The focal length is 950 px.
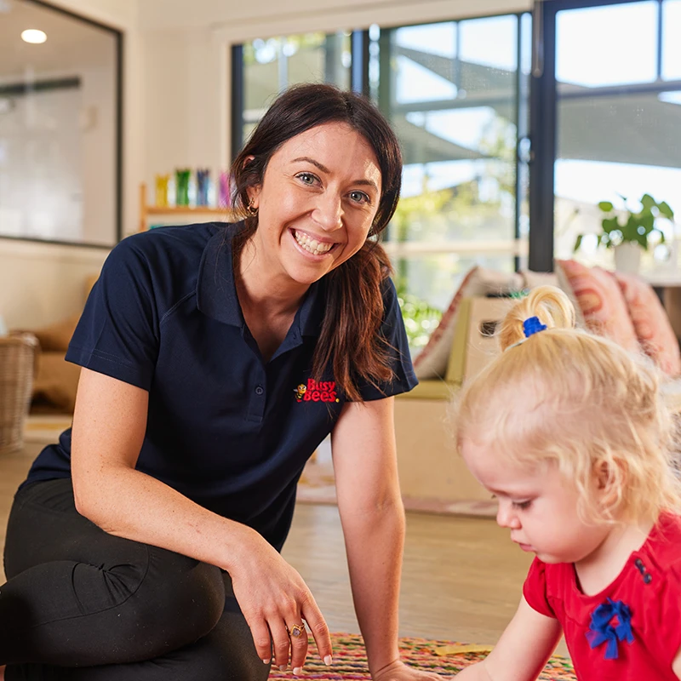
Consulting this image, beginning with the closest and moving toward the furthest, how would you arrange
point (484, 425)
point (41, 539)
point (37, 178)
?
point (484, 425)
point (41, 539)
point (37, 178)

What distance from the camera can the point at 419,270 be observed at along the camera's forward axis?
5684 mm

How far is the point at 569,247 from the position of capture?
17.6 ft

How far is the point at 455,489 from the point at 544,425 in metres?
2.25

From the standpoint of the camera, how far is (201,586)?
4.00ft

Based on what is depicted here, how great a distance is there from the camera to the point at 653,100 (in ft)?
17.0

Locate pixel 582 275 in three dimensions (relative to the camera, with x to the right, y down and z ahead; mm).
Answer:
(964, -259, 3777)

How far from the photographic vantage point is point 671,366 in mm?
3475

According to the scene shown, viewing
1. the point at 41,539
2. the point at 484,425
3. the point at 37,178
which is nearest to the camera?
the point at 484,425

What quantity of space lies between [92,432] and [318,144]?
0.48 metres

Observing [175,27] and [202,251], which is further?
[175,27]

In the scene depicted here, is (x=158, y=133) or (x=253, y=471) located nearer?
(x=253, y=471)

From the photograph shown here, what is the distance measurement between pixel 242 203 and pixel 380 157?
24cm

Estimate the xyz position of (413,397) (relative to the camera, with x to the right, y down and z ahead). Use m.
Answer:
(0.25, 0.19, 3.22)

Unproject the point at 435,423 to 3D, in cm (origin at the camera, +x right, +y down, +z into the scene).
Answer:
(32, 28, 317)

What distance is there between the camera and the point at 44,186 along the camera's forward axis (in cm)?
555

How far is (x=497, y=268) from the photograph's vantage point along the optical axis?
555cm

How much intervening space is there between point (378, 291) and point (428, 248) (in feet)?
13.9

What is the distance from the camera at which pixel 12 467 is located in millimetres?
3633

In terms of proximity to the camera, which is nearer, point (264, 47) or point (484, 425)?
point (484, 425)

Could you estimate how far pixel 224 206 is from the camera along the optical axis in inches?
207

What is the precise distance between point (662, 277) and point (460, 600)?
347 centimetres

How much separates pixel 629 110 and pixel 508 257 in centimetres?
104
